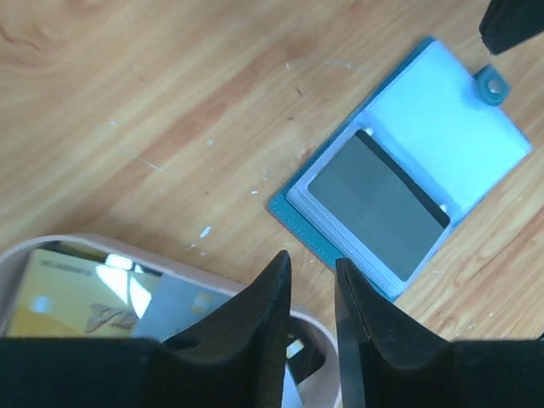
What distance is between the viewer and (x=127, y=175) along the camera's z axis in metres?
0.268

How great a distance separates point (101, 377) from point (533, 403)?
0.104 ft

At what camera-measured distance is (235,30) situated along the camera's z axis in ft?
0.902

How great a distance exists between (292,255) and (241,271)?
33mm

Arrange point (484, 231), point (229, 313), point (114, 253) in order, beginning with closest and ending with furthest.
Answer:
point (229, 313) → point (114, 253) → point (484, 231)

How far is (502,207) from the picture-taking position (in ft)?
0.952

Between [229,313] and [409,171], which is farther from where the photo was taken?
[409,171]

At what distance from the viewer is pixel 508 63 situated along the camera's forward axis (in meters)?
0.292

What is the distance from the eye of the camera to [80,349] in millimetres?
36

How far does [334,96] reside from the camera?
280 mm

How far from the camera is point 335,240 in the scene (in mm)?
263

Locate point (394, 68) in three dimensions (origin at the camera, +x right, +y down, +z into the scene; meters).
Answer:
(0.082, -0.090, 0.284)

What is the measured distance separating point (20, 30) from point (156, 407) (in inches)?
11.35

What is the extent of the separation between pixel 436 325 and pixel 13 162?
0.919 feet

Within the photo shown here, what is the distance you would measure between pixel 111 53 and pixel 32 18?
46mm

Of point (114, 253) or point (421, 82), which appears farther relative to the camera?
point (421, 82)

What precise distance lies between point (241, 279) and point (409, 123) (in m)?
0.144

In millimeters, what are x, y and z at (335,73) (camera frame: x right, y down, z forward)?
(42, -85, 280)

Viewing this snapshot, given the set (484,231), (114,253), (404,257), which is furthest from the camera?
(484,231)

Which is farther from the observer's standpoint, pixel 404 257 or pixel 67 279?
pixel 404 257

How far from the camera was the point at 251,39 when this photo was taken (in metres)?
0.276

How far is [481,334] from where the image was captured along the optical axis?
0.287 meters

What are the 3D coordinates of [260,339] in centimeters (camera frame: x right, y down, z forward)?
(-0.2, 2.5, 8.0)
